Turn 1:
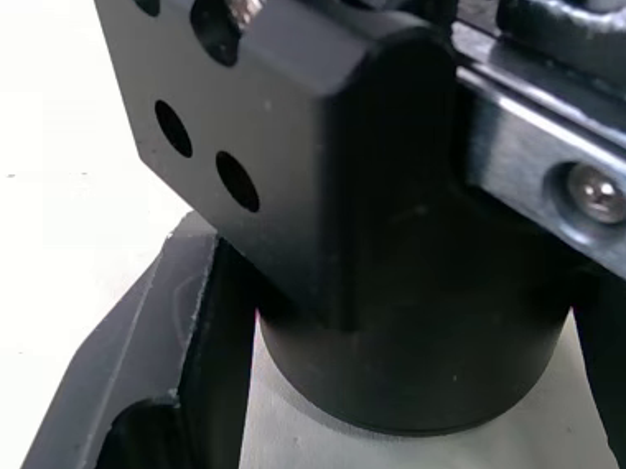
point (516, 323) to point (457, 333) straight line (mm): 8
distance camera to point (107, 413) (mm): 60
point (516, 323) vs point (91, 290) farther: point (91, 290)
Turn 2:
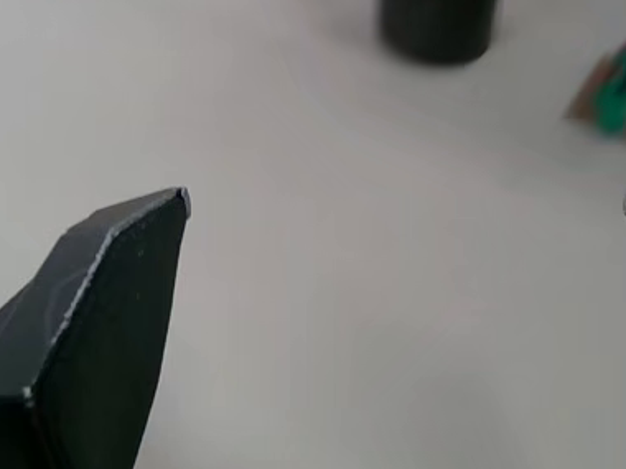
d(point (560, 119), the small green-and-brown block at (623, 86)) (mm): 24
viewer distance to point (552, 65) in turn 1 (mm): 54
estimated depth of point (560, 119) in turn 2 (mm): 224
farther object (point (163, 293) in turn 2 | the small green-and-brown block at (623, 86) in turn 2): small green-and-brown block at (623, 86) in turn 2
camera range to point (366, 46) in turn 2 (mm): 257
